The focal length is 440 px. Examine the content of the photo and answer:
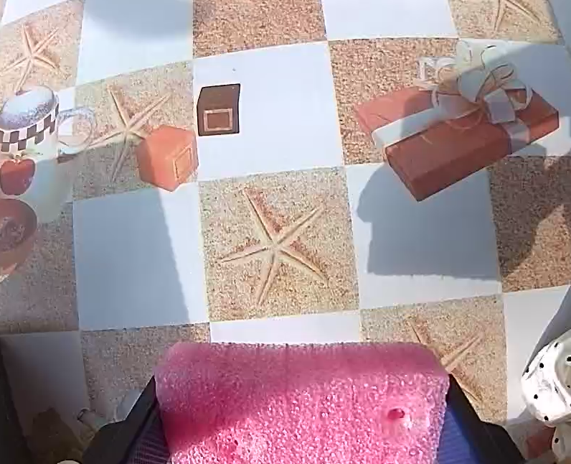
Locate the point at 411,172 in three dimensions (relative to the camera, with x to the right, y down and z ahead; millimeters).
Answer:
(55, -27, 189)

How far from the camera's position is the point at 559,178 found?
0.600 ft

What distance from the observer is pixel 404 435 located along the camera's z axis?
0.095 m

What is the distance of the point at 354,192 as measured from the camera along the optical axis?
190 millimetres

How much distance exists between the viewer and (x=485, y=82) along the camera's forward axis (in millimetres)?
190

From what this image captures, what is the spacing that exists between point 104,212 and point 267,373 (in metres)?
0.136

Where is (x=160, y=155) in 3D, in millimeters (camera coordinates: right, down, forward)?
(-58, -36, 198)

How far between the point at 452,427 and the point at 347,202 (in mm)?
116

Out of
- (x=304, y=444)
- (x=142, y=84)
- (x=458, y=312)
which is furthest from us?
(x=142, y=84)

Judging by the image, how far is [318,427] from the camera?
95mm

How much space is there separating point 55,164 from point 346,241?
15.0cm

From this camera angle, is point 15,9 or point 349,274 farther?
point 15,9

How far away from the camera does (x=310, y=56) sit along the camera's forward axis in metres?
0.198

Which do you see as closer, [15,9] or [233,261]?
[233,261]

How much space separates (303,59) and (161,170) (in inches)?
3.32

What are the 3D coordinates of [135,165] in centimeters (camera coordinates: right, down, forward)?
(-7.0, -3.2, 19.9)

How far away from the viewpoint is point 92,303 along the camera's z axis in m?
0.193

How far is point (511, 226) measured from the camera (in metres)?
0.183

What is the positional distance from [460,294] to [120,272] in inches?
6.04

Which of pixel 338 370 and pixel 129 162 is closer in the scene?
pixel 338 370

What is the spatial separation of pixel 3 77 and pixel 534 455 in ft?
1.164

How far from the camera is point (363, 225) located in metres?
0.188

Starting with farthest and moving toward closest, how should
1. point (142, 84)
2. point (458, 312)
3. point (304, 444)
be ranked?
point (142, 84)
point (458, 312)
point (304, 444)
